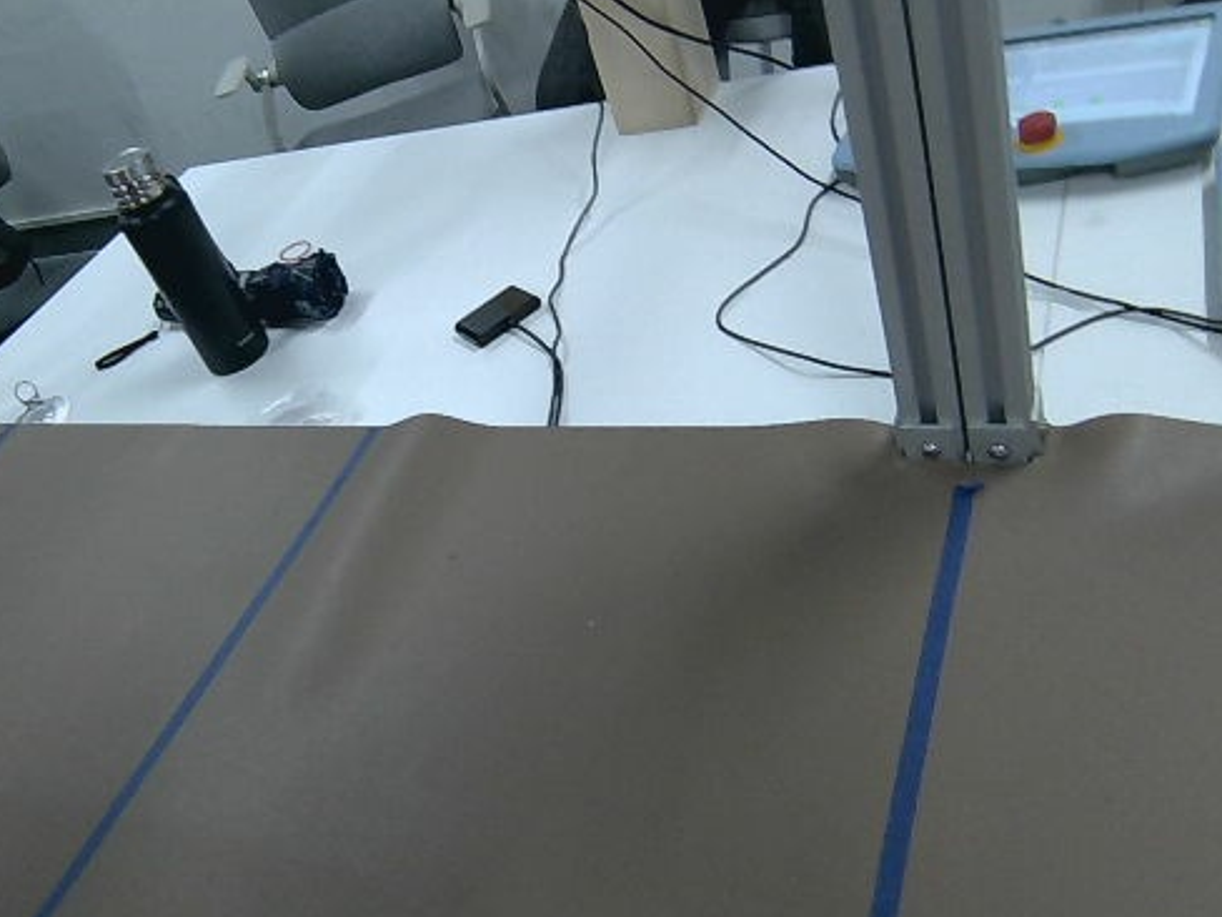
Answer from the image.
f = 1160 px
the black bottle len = 232 mm.
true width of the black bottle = 64 mm.
